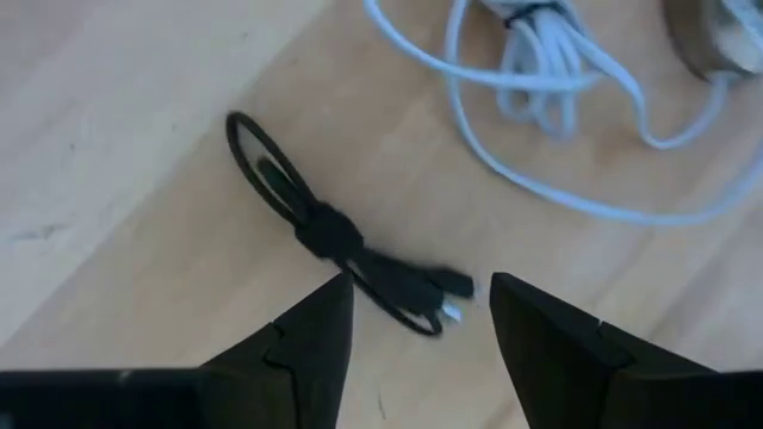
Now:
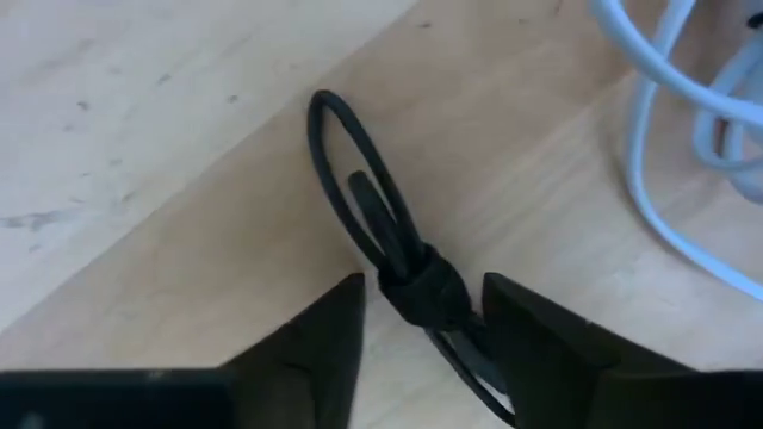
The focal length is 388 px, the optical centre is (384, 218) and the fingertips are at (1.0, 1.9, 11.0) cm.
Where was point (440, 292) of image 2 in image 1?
[339, 229]
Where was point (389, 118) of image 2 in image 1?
[288, 123]
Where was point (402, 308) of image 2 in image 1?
[311, 247]
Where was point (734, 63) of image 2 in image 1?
[506, 53]
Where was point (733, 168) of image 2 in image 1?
[531, 120]
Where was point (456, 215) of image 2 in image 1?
[350, 184]
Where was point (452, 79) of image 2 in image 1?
[323, 91]
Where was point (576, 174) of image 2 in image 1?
[430, 143]
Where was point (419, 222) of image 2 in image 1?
[315, 187]
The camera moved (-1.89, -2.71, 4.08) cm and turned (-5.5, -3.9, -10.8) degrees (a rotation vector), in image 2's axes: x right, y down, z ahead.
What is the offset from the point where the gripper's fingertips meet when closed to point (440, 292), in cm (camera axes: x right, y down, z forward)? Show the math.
Same point in image 1: (339, 229)
Lens distortion: small
With the camera's turn undone = (339, 229) rotated by (5.5, 3.9, 10.8) degrees = (368, 186)
Parallax in y = 186 - 292 = -106 px
Pixels from centre = 186 - 218 = -32 px
Depth = (focal length * move down - pixels from centre * move ahead) / parallax = (388 * (-2.71) - (-32) * 4.08) / (-106) = (-1051.48 - (-130.56)) / (-106) = -920.92 / (-106) = 8.7 cm
Right of the camera = (x - centre x) * depth / focal length = (440 - 384) * 8.7 / 388 = 1.3 cm
Down from the camera = (y - centre y) * depth / focal length = (292 - 218) * 8.7 / 388 = 1.7 cm
Offset = (right, down, depth) - fingertips = (1.3, 1.7, 8.7) - (1.0, 1.9, 11.0) = (0.3, -0.2, -2.3) cm
Between the fingers? maybe
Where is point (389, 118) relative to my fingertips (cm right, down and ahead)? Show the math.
Same point in image 1: (288, 123)
Lens distortion: small
With the camera's turn undone = (288, 123) rotated by (5.5, 3.9, 10.8) degrees = (336, 70)
Parallax in x = 336 - 389 = -53 px
Pixels from centre = 336 - 384 = -48 px
Depth = (focal length * move right - pixels from centre * move ahead) / parallax = (388 * (-1.89) - (-48) * 4.08) / (-53) = (-733.32 - (-195.84)) / (-53) = -537.48 / (-53) = 10.1 cm
Right of the camera = (x - centre x) * depth / focal length = (389 - 384) * 10.1 / 388 = 0.1 cm
Down from the camera = (y - centre y) * depth / focal length = (118 - 218) * 10.1 / 388 = -2.6 cm
Offset = (right, down, depth) - fingertips = (0.1, -2.6, 10.1) - (1.0, 1.9, 11.0) = (-0.9, -4.5, -0.9) cm
Between the fingers? no
